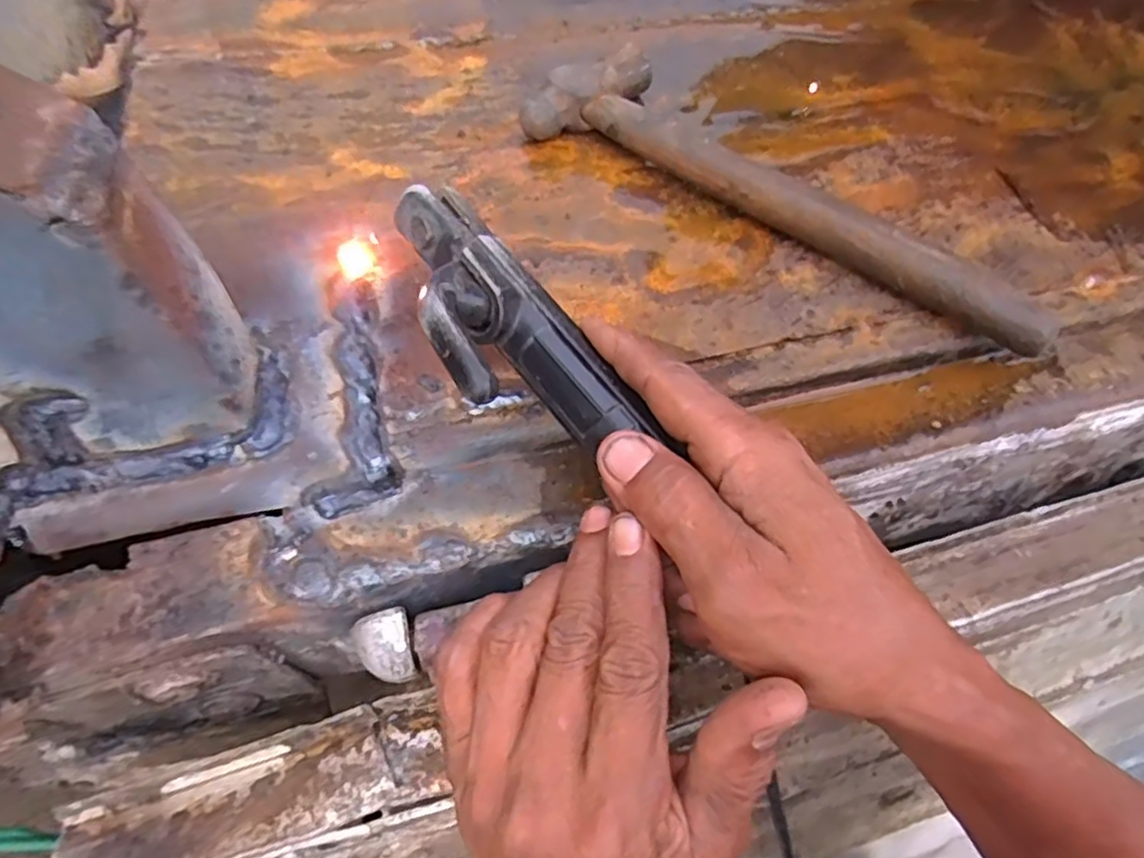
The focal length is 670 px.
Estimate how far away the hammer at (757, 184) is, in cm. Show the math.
Edge pixels: (533, 96), (1060, 327)
Real span across the view ≈ 30.1 cm
Span in pixels = √((1060 − 533)² + (327 − 96)²) = 575 px
Depth = focal length × real span ÷ span in pixels = 670 × 30.1 ÷ 575 = 35.1 cm
